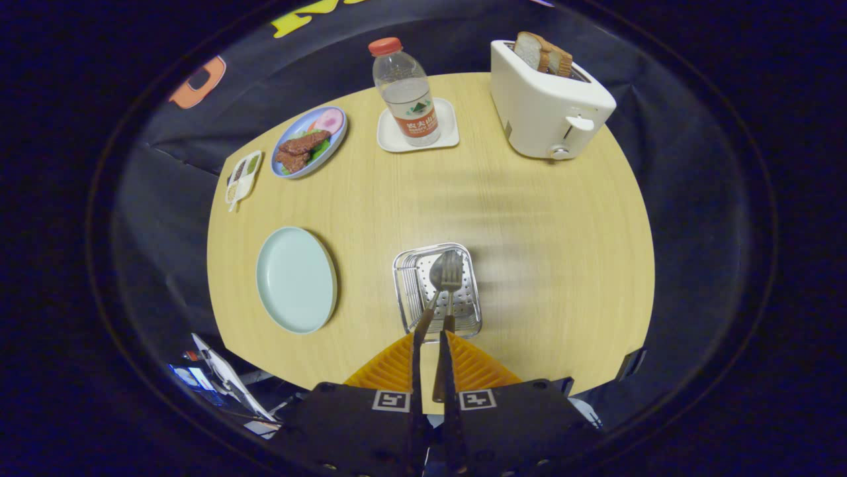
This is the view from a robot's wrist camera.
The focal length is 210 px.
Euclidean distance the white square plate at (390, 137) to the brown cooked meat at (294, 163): 20.4 cm
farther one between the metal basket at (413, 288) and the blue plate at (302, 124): the blue plate
